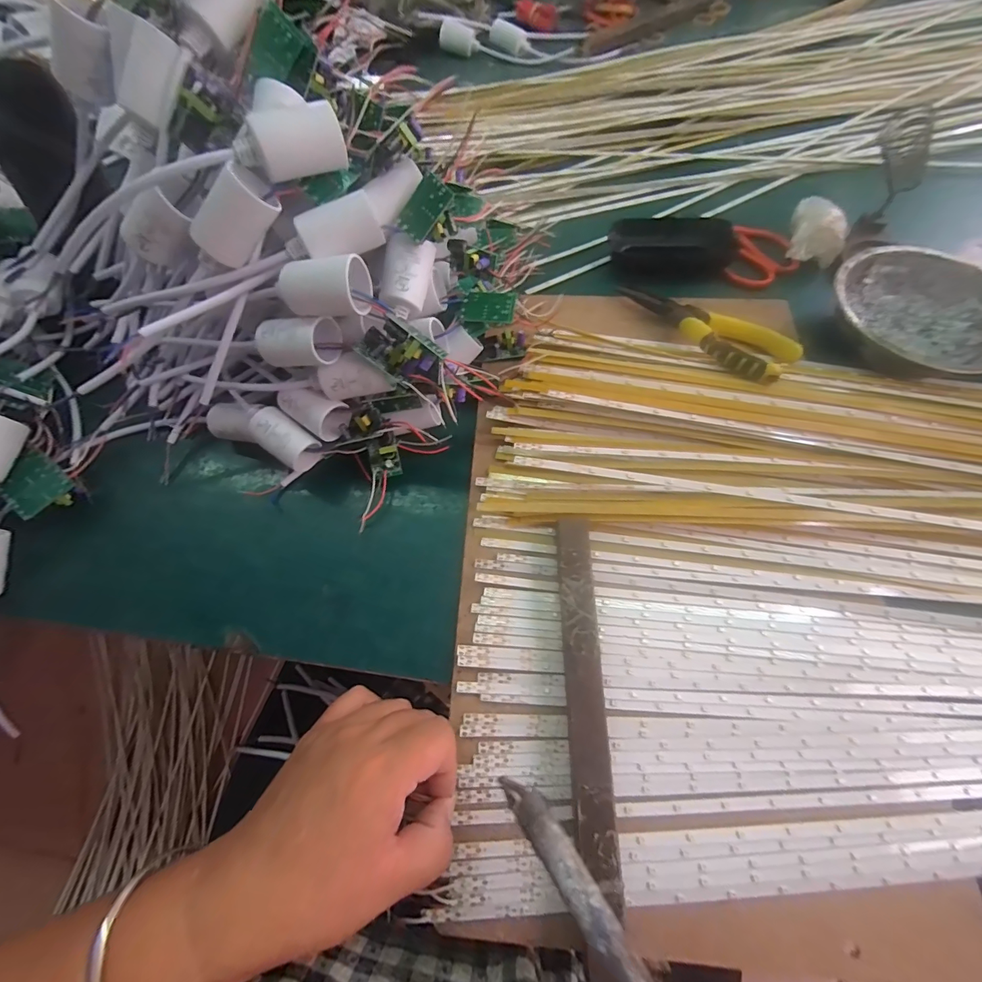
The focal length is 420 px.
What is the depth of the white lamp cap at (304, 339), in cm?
25.3
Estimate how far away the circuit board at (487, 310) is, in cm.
29.0
